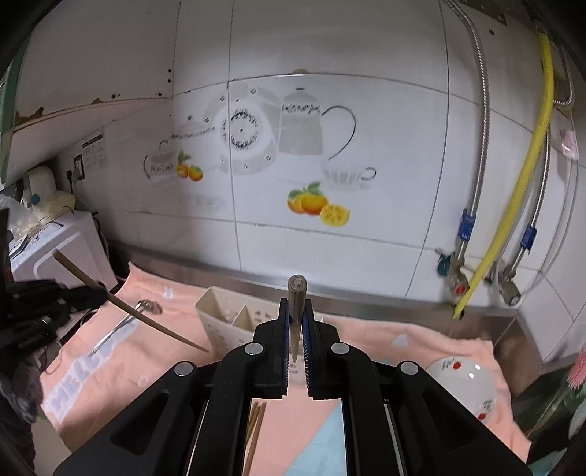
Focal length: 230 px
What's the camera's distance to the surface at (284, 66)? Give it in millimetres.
Looks like 247 mm.

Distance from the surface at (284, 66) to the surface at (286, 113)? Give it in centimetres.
My estimate is 7.8 cm.

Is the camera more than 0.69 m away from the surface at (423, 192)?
nope

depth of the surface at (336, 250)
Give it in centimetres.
Estimated at 37.7 cm.

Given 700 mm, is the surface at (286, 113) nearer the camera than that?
yep

